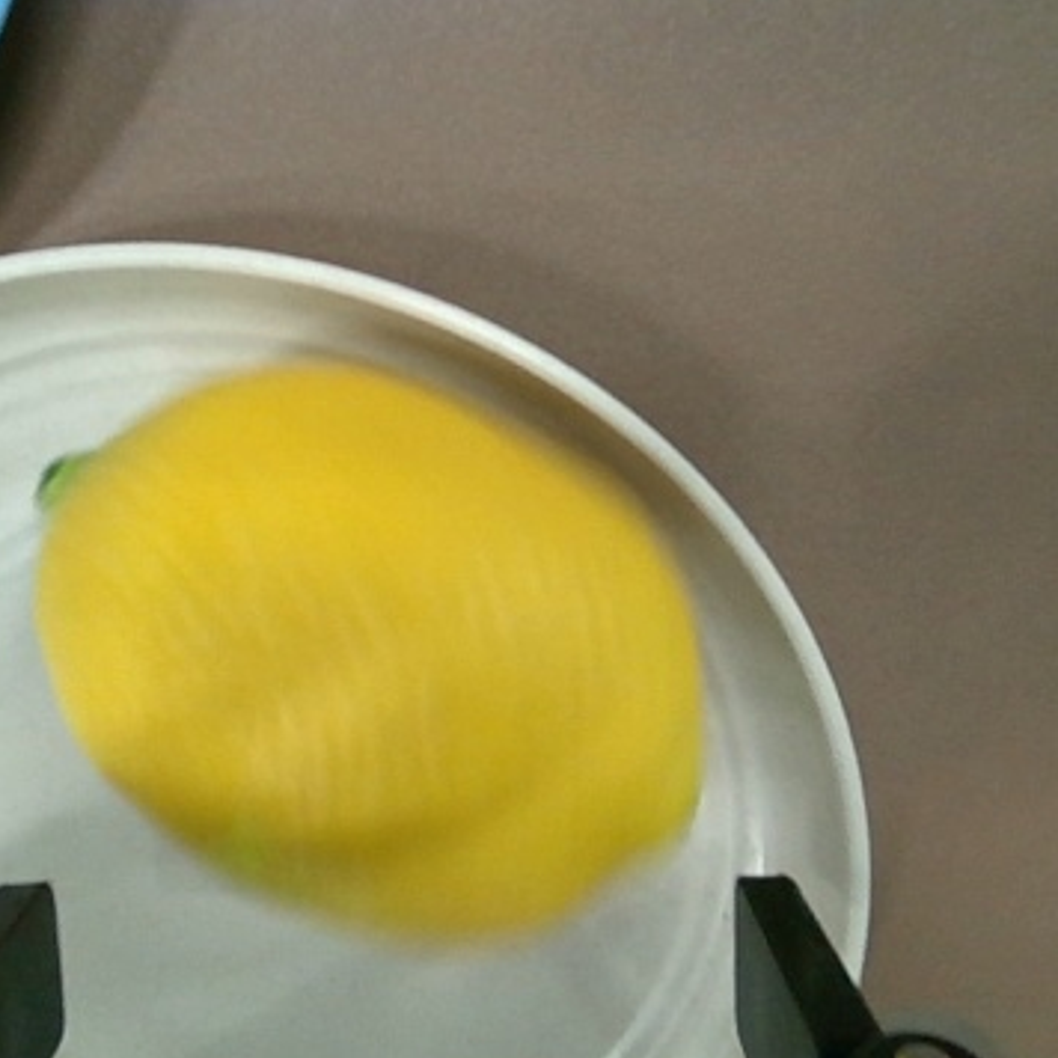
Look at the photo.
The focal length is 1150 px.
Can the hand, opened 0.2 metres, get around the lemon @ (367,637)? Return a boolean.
true
